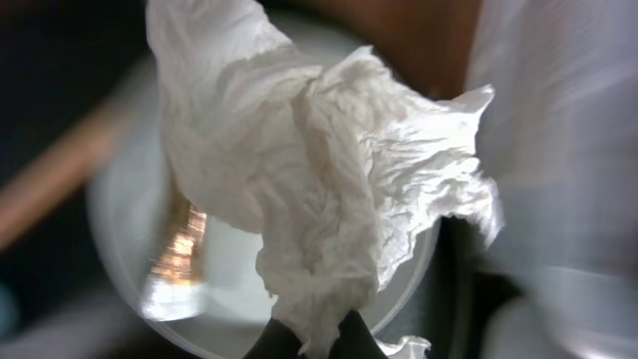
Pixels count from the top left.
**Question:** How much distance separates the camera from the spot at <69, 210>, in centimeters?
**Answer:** approx. 19 cm

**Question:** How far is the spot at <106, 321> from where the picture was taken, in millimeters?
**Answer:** approx. 189 mm

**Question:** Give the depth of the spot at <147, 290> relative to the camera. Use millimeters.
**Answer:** approx. 172 mm

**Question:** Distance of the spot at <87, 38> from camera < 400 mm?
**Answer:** yes

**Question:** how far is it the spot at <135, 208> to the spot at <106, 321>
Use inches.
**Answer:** approx. 3 in

